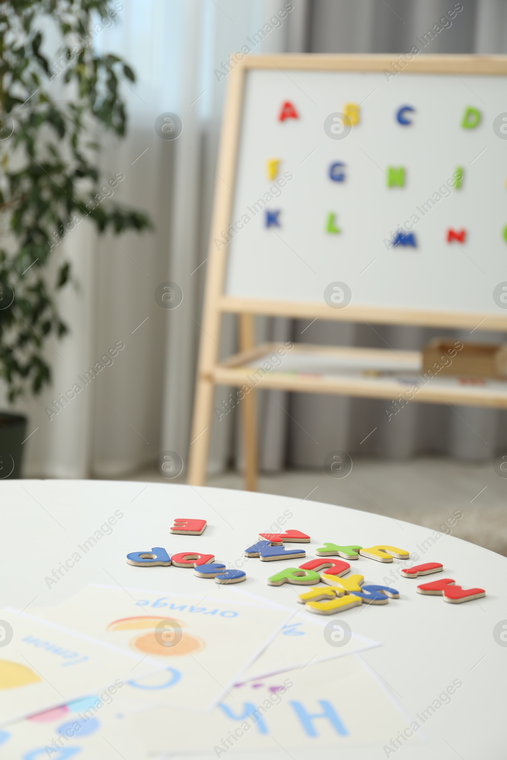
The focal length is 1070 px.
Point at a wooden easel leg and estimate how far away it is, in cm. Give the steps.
Location: (248, 409)
Endpoints: (246, 314), (252, 490)
Span in the image = √((252 - 246)² + (490 - 314)²) = 176 px
True span ≈ 38.2 cm
Distance = focal length × true span / span in the image = 1070 × 38.2 / 176 = 232.2 cm
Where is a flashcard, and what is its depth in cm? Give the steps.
Location: (286, 717)
Endpoints: (140, 736), (396, 702)
Span in the image = √((396 - 140)² + (736 - 702)²) = 258 px
True span ≈ 15.2 cm
Distance = focal length × true span / span in the image = 1070 × 15.2 / 258 = 63.0 cm
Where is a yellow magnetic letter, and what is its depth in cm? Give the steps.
Location: (334, 605)
Endpoints: (305, 608), (362, 599)
Span in the image = √((362 - 305)² + (608 - 599)²) = 58 px
True span ≈ 4.1 cm
Distance = focal length × true span / span in the image = 1070 × 4.1 / 58 = 75.6 cm
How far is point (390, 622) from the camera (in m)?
0.760
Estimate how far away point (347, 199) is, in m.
1.774
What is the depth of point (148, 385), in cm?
291.8
